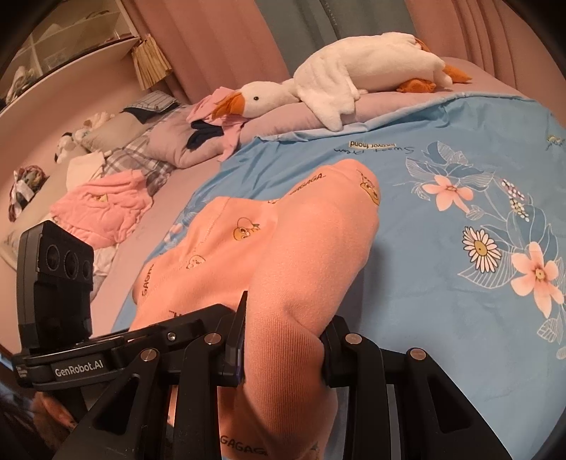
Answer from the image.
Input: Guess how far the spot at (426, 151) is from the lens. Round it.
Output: About 34 centimetres.
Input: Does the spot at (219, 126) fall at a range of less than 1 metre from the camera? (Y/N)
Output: Y.
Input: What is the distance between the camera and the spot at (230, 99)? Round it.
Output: About 60 centimetres.
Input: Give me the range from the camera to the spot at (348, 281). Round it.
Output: About 10 centimetres.
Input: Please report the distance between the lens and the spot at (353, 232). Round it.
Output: About 11 centimetres.
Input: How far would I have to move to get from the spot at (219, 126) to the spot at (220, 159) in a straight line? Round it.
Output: About 13 centimetres.
